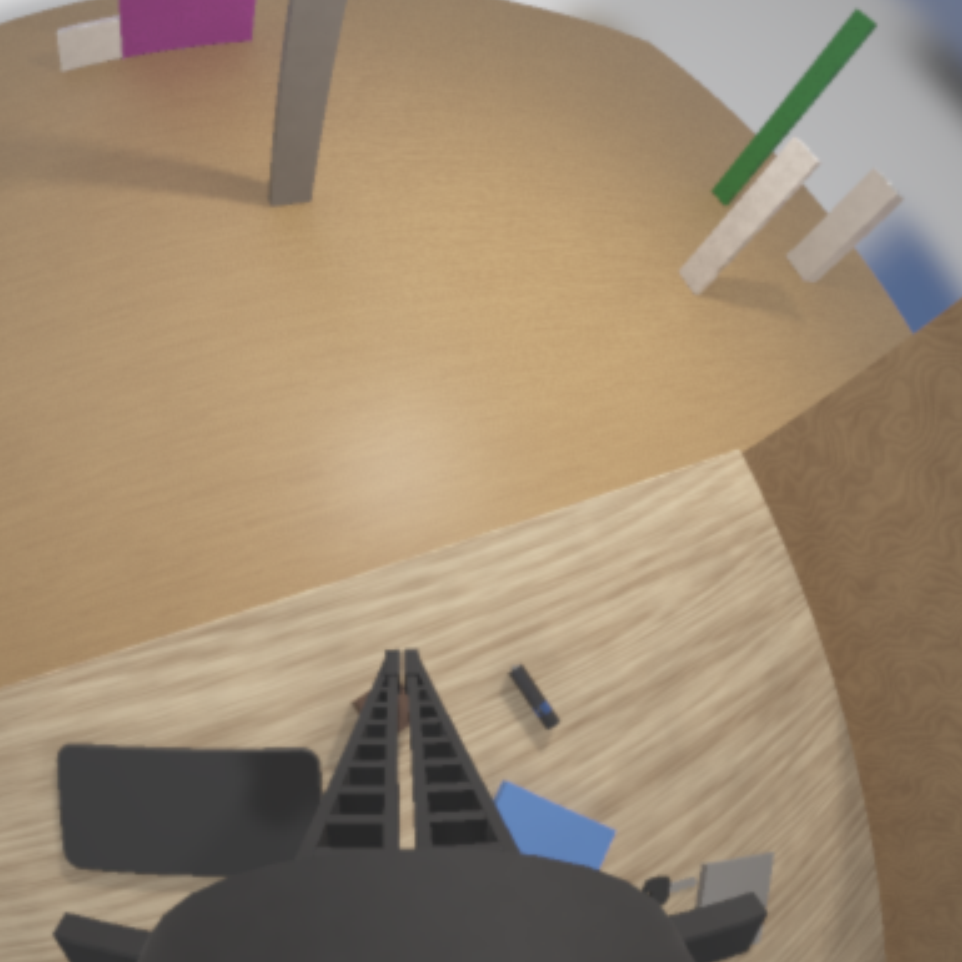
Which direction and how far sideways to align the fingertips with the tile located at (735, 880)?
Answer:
24.6 cm right.
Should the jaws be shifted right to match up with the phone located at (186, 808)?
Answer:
No.
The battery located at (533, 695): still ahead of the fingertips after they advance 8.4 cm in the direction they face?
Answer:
Yes.
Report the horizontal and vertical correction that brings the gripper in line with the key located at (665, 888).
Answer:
17.9 cm right; 21.8 cm down.
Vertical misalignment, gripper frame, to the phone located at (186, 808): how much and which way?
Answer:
11.4 cm down.
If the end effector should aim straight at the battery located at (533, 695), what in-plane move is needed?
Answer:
7.9 cm right; 7.8 cm down.
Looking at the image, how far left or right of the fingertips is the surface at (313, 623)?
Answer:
4.9 cm left.
